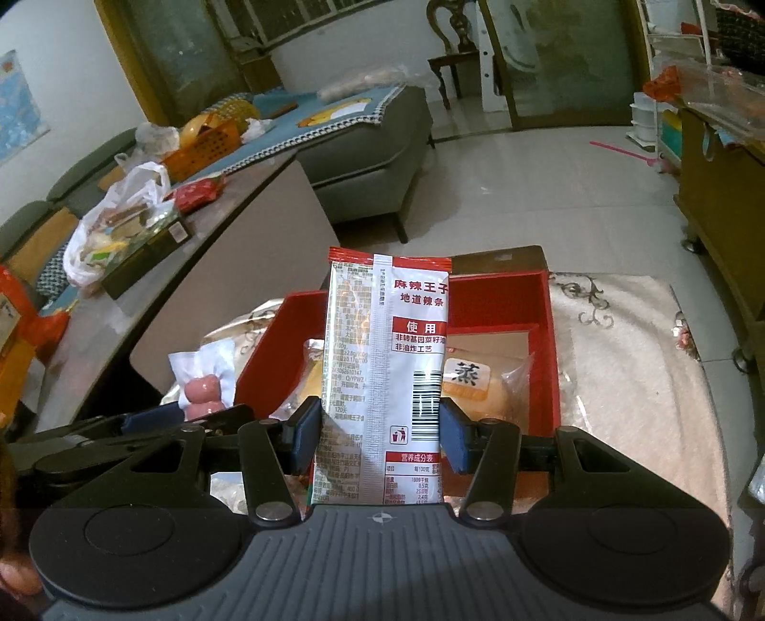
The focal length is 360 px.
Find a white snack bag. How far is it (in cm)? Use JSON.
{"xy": [378, 454], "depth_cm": 13.2}
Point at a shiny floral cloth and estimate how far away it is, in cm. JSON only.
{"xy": [630, 374], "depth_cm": 26.7}
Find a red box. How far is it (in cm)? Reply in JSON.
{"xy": [492, 303], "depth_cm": 34.1}
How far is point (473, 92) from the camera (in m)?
2.32
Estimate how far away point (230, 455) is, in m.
0.08
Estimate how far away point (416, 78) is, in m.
1.07
